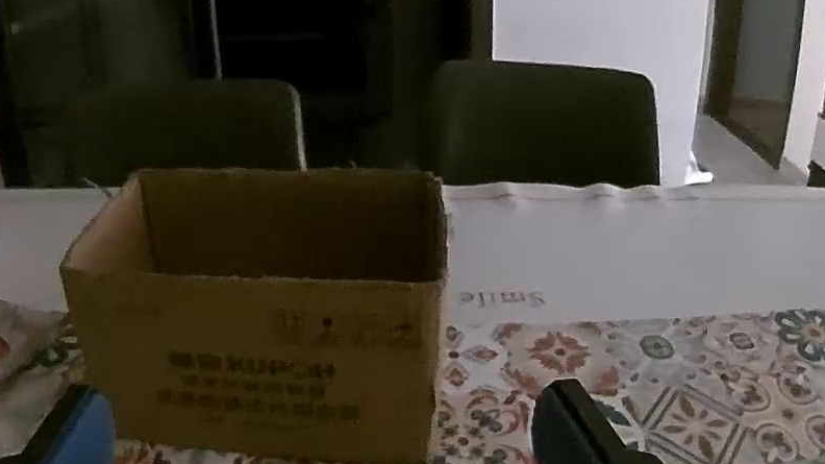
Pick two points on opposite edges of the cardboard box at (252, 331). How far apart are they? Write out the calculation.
Physical span ≈ 20.4 cm
Opposite edges: (249, 452), (256, 171)
Apparent span = √((256 - 249)² + (452 - 171)²) = 281 px
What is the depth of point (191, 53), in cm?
170.2
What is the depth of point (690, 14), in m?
1.409
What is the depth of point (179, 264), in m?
0.521
